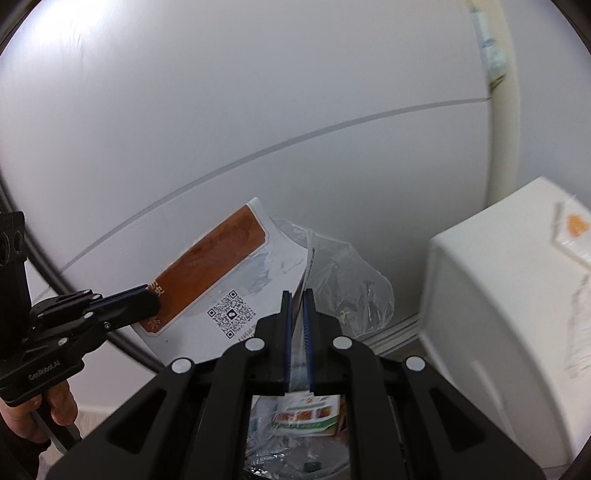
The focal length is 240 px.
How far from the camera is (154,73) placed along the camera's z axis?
172mm

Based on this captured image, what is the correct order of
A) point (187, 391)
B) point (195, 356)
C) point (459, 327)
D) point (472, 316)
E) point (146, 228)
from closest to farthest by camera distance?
point (187, 391) < point (195, 356) < point (472, 316) < point (459, 327) < point (146, 228)

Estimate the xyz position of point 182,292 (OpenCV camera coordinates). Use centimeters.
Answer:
(-7.3, 3.4, 13.5)

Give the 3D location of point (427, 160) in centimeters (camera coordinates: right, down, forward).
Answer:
(20.3, -12.3, 30.6)

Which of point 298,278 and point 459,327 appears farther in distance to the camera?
point 459,327

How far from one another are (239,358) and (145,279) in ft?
1.126

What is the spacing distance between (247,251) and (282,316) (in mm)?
70

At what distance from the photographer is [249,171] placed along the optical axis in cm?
26.8

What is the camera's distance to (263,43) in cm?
18.3

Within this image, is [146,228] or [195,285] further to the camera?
[146,228]

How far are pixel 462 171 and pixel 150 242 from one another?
0.529m

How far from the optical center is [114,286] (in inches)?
12.42

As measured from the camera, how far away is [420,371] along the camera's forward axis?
5.9 centimetres

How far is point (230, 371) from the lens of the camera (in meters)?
0.063

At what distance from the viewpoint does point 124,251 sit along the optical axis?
11.42 inches

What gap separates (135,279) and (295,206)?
287 millimetres

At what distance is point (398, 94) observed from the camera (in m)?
0.240

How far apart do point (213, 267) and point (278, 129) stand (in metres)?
0.178

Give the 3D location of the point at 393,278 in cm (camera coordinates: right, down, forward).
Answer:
(20.3, 7.9, 45.4)

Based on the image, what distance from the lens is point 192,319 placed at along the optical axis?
0.138m

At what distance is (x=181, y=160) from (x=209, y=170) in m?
0.038

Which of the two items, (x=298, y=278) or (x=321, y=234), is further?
(x=321, y=234)

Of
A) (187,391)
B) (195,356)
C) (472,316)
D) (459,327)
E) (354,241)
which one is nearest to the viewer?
(187,391)
